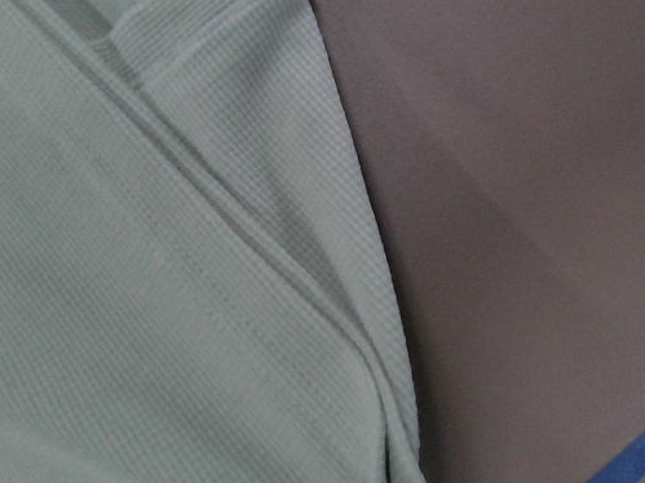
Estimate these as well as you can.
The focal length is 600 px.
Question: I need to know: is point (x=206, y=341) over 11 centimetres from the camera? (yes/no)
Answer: yes

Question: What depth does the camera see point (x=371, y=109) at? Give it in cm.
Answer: Point (x=371, y=109) sits about 17.9 centimetres away.

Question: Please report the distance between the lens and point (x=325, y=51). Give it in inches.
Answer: Depth: 7.0 inches.

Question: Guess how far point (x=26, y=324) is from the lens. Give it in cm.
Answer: Looks like 18.7 centimetres.

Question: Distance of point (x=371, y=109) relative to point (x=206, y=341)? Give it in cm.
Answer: Straight line: 8.5 centimetres.

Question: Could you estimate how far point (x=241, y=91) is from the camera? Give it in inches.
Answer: About 7.1 inches.

